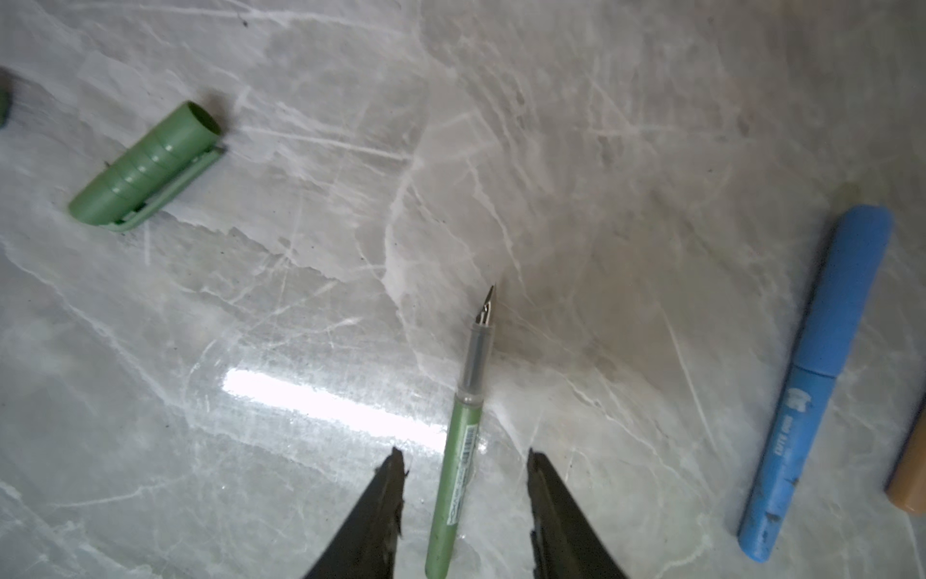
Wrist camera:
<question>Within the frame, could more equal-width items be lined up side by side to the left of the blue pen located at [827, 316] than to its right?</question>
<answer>yes</answer>
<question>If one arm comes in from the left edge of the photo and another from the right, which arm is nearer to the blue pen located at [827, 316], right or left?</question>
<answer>right</answer>
